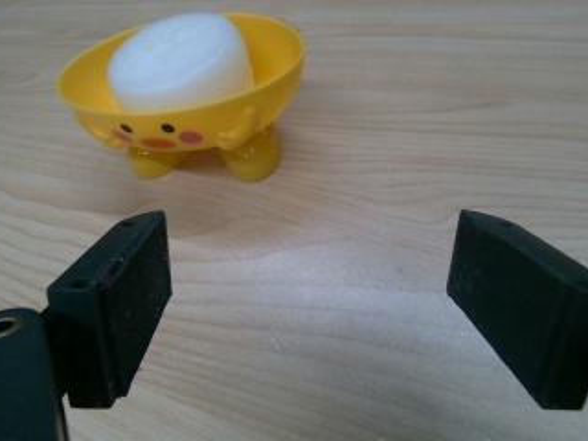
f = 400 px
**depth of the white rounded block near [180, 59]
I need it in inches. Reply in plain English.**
The distance between the lens and the white rounded block near [180, 59] is 7 inches.

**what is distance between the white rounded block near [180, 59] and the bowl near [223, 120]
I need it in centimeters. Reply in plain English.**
The white rounded block near [180, 59] and the bowl near [223, 120] sit about 3 centimeters from each other.

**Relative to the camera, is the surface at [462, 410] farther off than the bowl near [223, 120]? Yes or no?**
No

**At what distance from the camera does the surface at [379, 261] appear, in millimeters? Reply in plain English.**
The surface at [379, 261] sits 168 millimeters from the camera.

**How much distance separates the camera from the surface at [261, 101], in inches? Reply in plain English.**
The distance from the camera to the surface at [261, 101] is 6 inches.

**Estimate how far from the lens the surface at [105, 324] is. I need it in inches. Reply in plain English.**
From the lens, the surface at [105, 324] is about 3 inches away.

